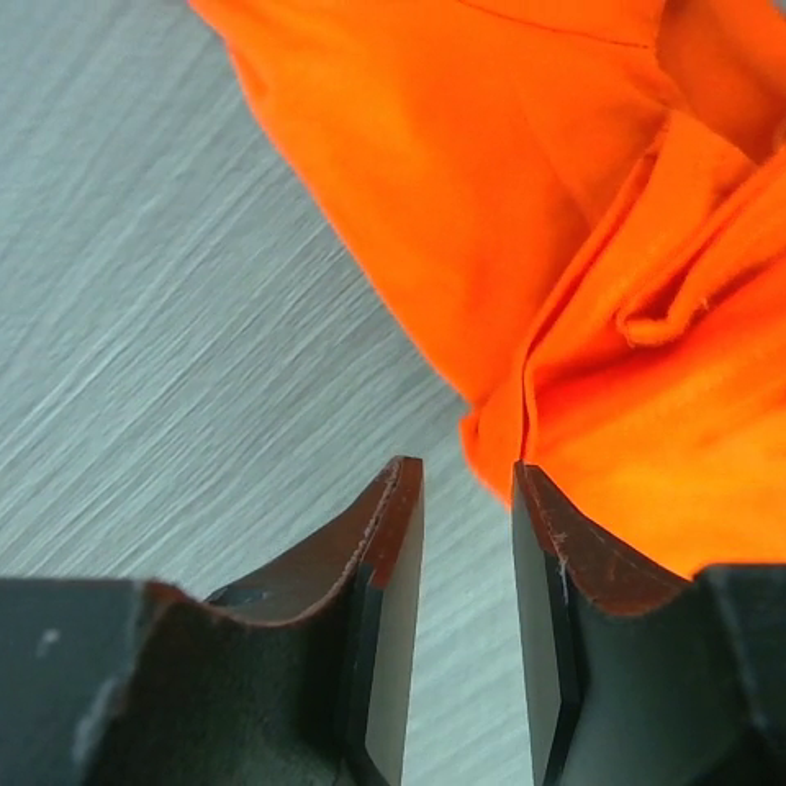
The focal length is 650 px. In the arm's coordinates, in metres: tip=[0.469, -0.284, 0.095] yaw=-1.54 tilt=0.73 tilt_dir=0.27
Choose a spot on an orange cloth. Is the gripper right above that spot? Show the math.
Orange cloth: at (588, 195)
Where the gripper would land: (496, 433)
Gap right in the picture ≈ 0.024 m
Gap up in the picture ≈ 0.068 m
Picture right, in the arm's axes = (cos(yaw), sin(yaw)) = (cos(-1.54), sin(-1.54)) = (0.031, -1.000)
Picture up, in the arm's axes = (-sin(yaw), cos(yaw)) = (1.000, 0.031)
Move = gap right × picture right + gap up × picture up = 0.024 × (0.031, -1.000) + 0.068 × (1.000, 0.031) = (0.069, -0.022) m
New position = tip + move = (0.469, -0.284) + (0.069, -0.022) = (0.538, -0.306) m
Distance to move = √(0.069² + (-0.022)²) = 0.072 m
Lined up (within 0.02 m)? 0.072 ≥ 0.02, so no
